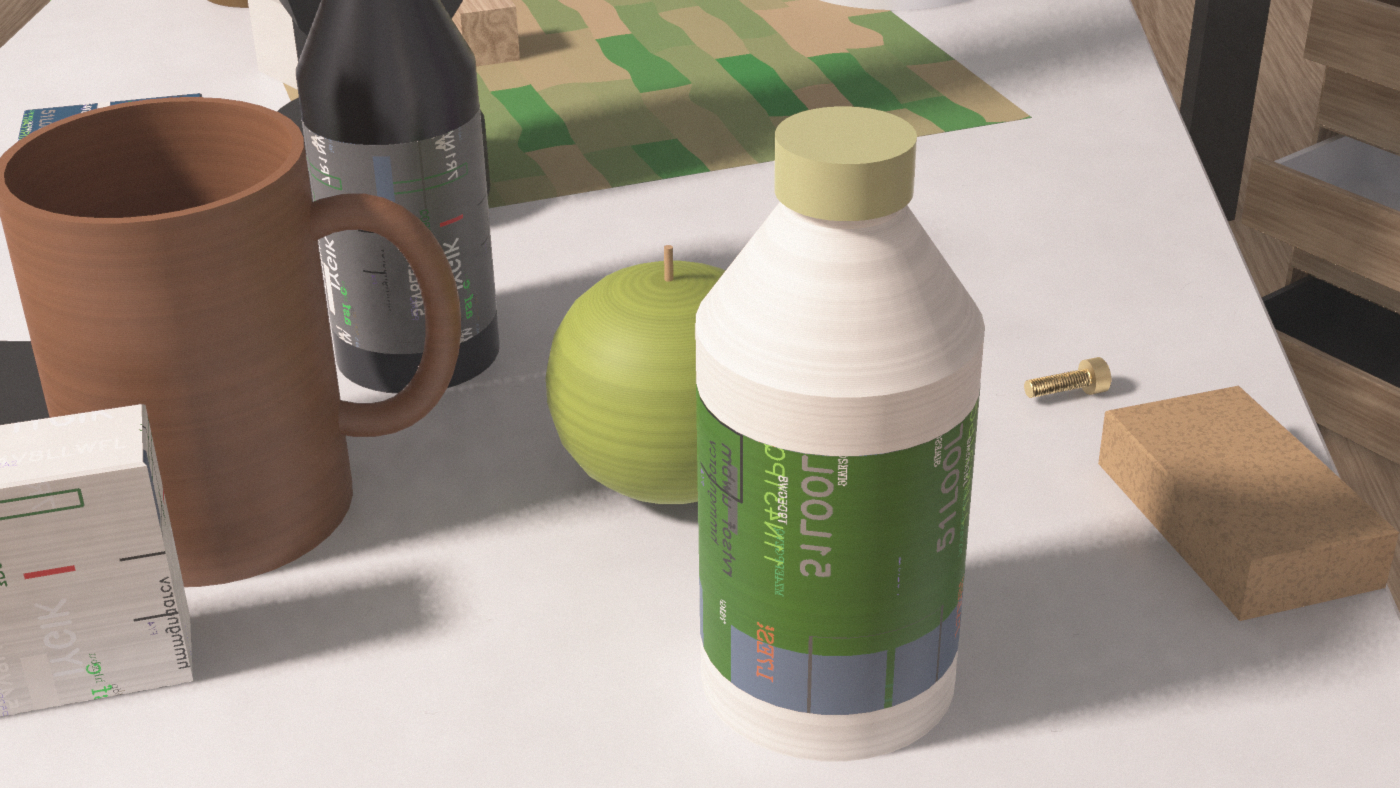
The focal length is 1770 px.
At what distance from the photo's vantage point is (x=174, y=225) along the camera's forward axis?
1.416 ft

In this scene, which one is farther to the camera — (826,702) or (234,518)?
(234,518)

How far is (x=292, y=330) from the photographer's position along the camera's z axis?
46.8cm

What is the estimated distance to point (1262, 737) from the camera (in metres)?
0.432

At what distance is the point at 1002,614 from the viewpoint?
47.3 cm

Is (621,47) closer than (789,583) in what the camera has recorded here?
No

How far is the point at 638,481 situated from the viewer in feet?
1.610

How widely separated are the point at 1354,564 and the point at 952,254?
218mm

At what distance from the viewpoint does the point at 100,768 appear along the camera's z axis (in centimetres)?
42.8

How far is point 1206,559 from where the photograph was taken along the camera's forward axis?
479mm

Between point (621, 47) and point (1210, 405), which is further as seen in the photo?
point (621, 47)

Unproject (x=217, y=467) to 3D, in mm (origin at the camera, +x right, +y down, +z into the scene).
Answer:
(-128, 19, 469)

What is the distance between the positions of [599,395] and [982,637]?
121mm

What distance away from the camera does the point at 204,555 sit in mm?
482

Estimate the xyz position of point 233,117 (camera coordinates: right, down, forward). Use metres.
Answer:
(-0.130, -0.077, 0.492)

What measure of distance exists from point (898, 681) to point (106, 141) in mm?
263

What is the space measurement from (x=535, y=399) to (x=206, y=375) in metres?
0.135

